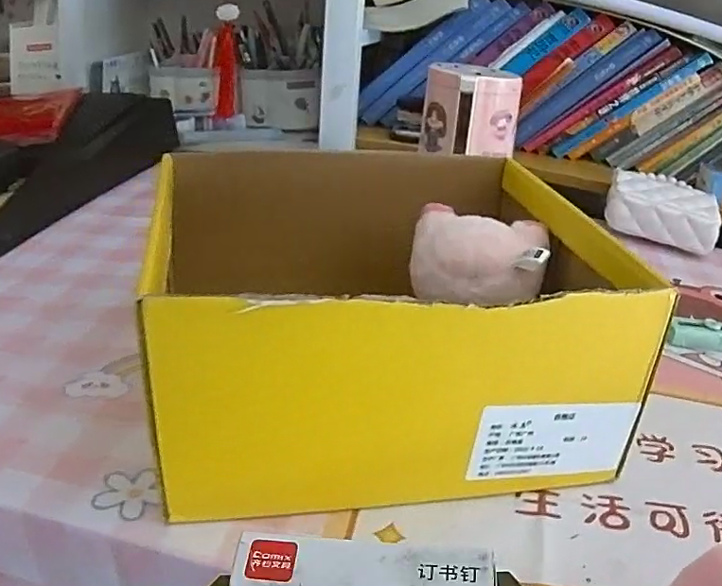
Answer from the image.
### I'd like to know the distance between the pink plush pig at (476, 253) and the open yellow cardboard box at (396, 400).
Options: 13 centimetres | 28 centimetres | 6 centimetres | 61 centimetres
13 centimetres

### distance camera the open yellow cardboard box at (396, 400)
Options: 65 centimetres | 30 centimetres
30 centimetres

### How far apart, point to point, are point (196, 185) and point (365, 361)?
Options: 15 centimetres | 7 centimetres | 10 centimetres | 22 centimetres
22 centimetres

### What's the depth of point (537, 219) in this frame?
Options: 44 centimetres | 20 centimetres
44 centimetres

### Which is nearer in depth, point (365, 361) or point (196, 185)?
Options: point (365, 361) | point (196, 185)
point (365, 361)

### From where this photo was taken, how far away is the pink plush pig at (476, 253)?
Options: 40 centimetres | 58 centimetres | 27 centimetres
40 centimetres

